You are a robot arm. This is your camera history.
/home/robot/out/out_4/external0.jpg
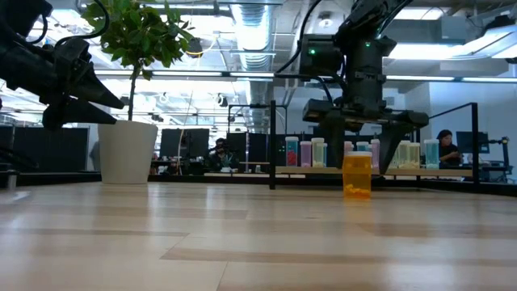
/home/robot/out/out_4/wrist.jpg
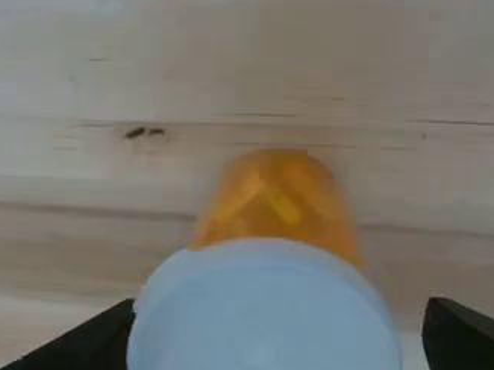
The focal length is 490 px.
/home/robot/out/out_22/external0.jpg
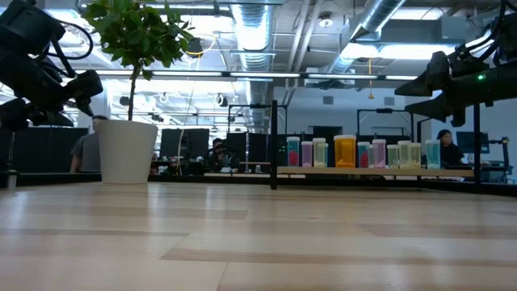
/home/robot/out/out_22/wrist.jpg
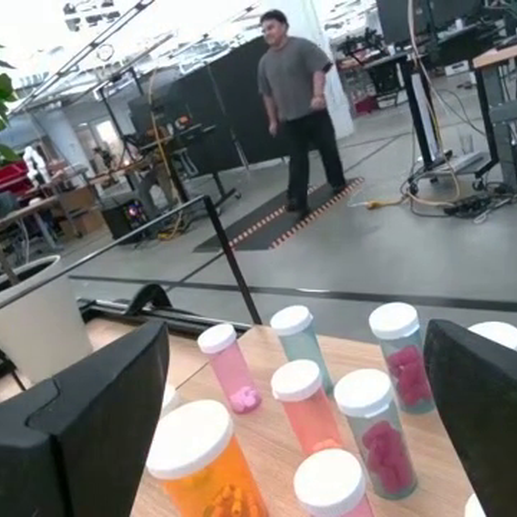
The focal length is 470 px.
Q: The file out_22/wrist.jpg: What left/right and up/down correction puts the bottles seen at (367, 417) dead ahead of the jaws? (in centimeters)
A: right 3.8 and down 8.2
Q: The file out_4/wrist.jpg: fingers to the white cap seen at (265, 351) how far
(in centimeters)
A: 3.3
